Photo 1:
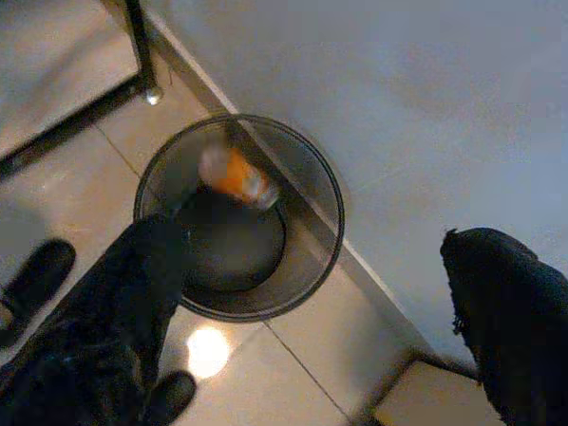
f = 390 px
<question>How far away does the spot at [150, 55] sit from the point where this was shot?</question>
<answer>693 mm</answer>
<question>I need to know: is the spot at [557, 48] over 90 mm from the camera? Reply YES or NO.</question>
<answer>YES</answer>
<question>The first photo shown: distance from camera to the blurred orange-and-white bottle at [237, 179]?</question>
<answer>588 mm</answer>
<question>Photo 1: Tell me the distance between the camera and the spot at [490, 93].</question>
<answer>272 mm</answer>
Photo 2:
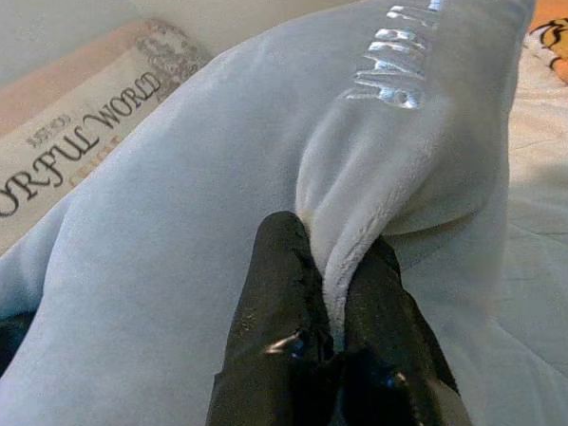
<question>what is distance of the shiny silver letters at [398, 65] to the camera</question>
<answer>132 mm</answer>
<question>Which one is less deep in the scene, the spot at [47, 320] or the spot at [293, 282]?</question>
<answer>the spot at [293, 282]</answer>
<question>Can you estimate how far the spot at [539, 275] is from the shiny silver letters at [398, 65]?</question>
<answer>243 mm</answer>
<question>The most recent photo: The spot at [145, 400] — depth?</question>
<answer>82 mm</answer>
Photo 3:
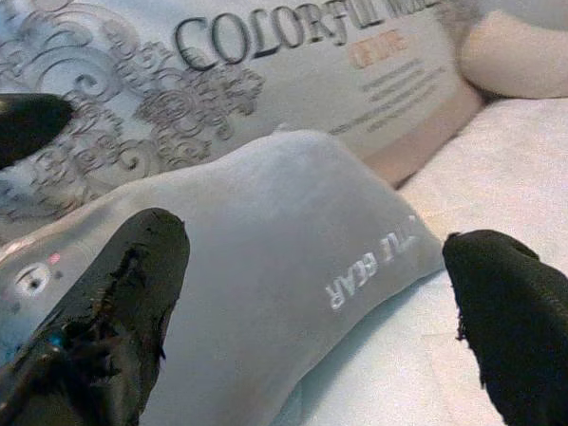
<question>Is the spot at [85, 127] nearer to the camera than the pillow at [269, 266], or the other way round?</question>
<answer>the pillow at [269, 266]</answer>
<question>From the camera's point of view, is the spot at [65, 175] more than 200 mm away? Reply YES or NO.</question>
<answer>YES</answer>
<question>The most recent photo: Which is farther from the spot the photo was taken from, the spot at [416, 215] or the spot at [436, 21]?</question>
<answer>the spot at [436, 21]</answer>
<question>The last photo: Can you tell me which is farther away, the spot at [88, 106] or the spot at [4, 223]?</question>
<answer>the spot at [88, 106]</answer>
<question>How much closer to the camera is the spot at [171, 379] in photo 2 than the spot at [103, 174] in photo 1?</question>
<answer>595 mm</answer>
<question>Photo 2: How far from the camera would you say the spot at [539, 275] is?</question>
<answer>290 mm</answer>
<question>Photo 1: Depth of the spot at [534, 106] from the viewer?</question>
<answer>254 mm</answer>
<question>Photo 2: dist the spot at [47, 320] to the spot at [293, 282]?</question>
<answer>82 mm</answer>
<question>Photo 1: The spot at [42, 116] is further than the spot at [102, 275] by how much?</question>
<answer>543 mm</answer>
